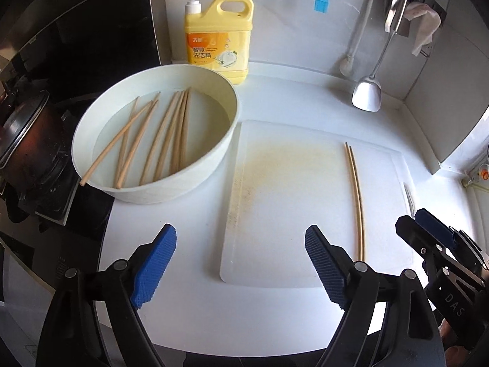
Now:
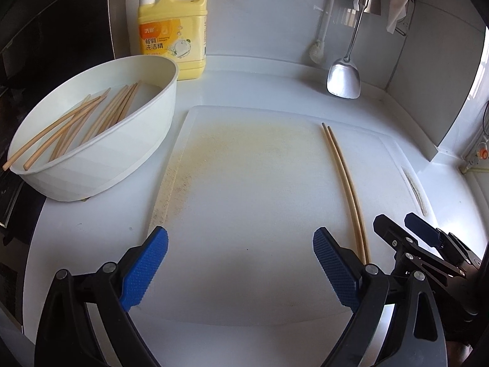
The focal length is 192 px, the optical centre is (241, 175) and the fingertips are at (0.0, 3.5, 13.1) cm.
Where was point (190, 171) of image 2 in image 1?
[252, 183]
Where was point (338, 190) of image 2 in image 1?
[351, 201]
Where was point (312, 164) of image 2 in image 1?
[335, 180]
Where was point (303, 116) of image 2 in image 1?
[331, 135]
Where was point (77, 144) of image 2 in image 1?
[144, 151]
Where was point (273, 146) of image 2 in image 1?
[310, 164]
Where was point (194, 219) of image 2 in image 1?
[258, 219]
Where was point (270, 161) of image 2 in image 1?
[308, 177]
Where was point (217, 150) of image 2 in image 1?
[270, 166]
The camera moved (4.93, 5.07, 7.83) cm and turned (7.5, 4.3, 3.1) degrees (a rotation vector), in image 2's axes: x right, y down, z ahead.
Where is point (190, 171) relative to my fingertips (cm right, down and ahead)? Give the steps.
Same point in image 1: (252, 183)
Lens distortion: small
With the camera's turn undone = (252, 183) rotated by (-7.5, -4.3, -3.1) degrees = (239, 208)
Disparity in x = 239 - 190 = 49 px
Pixels from centre = 239 - 241 = -2 px
Depth = (focal length * move right - pixels from centre * move ahead) / disparity = (192 * 4.93 - (-2) * 7.83) / 49 = (946.56 - (-15.66)) / 49 = 962.22 / 49 = 19.6 cm
Right of the camera = (x - centre x) * depth / focal length = (190 - 241) * 19.6 / 192 = -5.2 cm
Down from the camera = (y - centre y) * depth / focal length = (171 - 175) * 19.6 / 192 = -0.4 cm
From the fingertips = (right, down, depth) - fingertips = (-5.2, -0.4, 19.6) - (0.0, 3.5, 13.1) = (-5.2, -3.9, 6.5) cm
Between the fingers? no
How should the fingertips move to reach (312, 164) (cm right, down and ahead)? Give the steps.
Same point in image 1: (335, 180)
Lens distortion: small
With the camera's turn undone = (335, 180) rotated by (-7.5, -4.3, -3.1) degrees = (319, 200)
Disparity in y = 200 - 164 = 36 px
Pixels from centre = 200 - 175 = 25 px
Depth = (focal length * move down - pixels from centre * move ahead) / disparity = (192 * 5.07 - 25 * 7.83) / 36 = (973.44 - 195.75) / 36 = 777.69 / 36 = 21.6 cm
Right of the camera ≈ 8.4 cm
Down from the camera ≈ -1.4 cm
From the fingertips = (right, down, depth) - fingertips = (8.4, -1.4, 21.6) - (0.0, 3.5, 13.1) = (8.4, -4.9, 8.5) cm
Between the fingers? no
